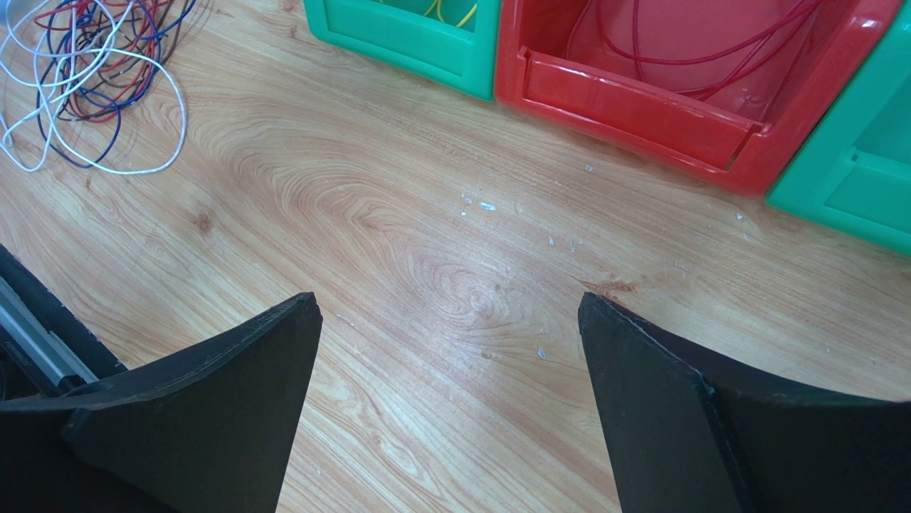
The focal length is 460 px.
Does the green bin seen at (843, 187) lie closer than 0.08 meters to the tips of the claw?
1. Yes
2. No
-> 2. No
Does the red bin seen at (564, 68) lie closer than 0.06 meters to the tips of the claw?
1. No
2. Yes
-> 1. No
